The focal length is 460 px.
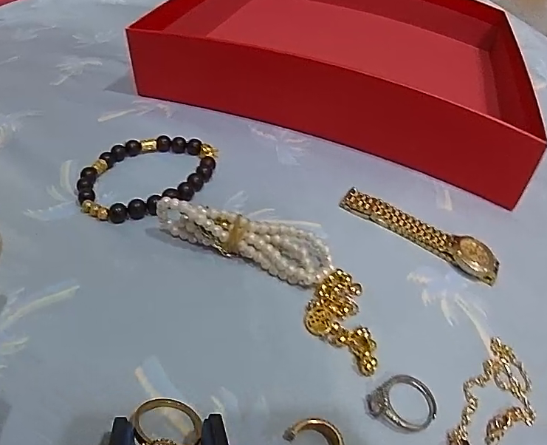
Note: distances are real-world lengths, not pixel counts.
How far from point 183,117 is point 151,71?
0.038 metres

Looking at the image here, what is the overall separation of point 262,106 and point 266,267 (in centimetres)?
11.8

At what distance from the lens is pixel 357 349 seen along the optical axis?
0.494 feet

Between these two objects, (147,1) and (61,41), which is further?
(147,1)

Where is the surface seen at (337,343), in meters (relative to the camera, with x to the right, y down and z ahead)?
(0.023, 0.040, 0.151)

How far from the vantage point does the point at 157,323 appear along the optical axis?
14.7 centimetres

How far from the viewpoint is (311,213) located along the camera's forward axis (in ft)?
0.669

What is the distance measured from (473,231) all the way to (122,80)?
0.781ft

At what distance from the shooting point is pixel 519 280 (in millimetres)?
195

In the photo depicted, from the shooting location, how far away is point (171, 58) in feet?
0.828

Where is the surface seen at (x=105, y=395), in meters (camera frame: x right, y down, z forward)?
(-0.050, 0.051, 0.124)

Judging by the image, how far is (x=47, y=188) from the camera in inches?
7.77

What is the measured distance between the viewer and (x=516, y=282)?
0.635ft

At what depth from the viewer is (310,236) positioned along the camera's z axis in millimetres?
178

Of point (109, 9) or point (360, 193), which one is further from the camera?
point (109, 9)

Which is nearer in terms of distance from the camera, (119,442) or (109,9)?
(119,442)

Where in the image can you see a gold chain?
(489,415)

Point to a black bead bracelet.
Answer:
(149, 179)

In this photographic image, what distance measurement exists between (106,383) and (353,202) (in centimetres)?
13.4

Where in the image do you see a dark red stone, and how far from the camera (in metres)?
[164, 437], 0.117 metres
